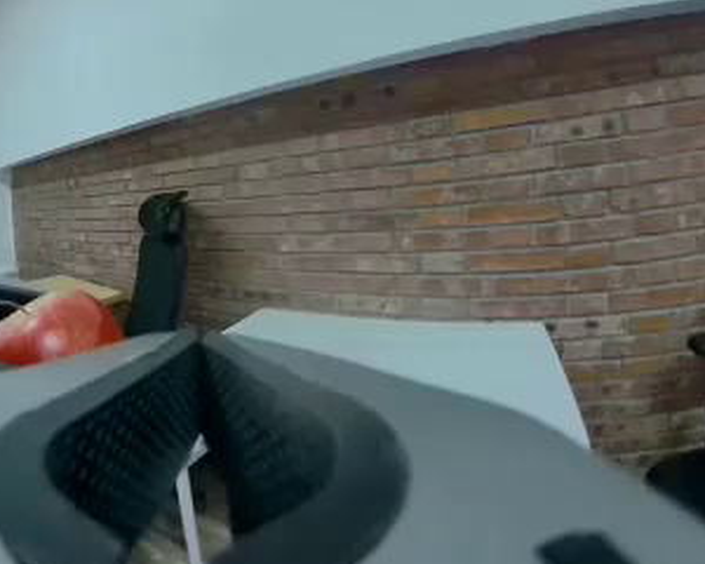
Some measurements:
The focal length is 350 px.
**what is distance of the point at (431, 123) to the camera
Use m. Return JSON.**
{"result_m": 0.86}

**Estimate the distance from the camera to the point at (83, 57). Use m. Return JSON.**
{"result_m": 0.85}

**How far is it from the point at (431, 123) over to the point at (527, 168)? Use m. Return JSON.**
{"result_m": 0.26}

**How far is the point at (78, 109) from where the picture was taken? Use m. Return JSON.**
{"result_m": 0.91}

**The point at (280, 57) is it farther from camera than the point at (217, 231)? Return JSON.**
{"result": false}

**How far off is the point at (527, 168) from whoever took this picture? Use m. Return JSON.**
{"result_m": 0.85}

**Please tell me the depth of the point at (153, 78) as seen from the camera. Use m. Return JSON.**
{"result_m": 0.82}

